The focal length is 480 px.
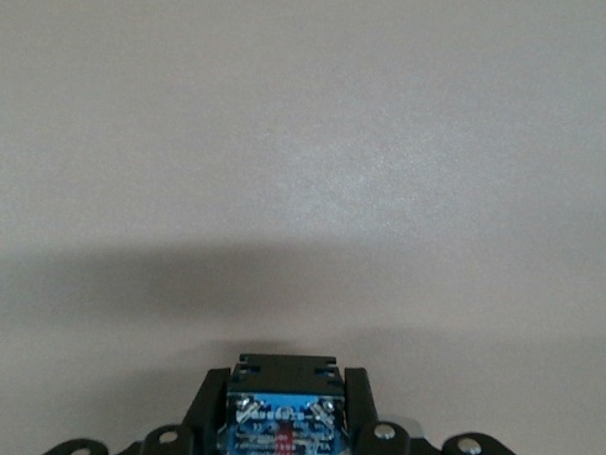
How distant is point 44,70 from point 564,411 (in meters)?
0.26

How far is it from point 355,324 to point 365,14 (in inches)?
5.16

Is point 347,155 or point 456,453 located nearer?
point 456,453

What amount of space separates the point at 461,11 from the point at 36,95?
0.18 metres

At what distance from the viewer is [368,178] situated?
0.655 feet

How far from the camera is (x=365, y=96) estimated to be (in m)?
0.20

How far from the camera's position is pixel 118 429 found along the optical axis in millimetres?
198

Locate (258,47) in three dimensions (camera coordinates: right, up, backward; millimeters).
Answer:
(-19, 75, -198)

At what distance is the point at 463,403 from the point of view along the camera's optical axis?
0.661 feet

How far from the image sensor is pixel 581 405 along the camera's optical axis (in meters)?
0.20

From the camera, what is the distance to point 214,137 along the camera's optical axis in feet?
0.65

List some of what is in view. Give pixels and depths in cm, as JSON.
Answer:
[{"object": "blue label", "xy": [286, 446], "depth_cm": 13.7}]

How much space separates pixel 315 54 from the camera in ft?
0.65

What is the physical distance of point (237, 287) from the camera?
19.9cm

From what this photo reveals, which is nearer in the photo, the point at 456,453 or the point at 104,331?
the point at 456,453

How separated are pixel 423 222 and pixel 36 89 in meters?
0.17

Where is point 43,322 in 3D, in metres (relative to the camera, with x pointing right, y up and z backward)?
(-0.106, -0.039, -0.197)

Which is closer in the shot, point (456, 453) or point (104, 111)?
point (456, 453)
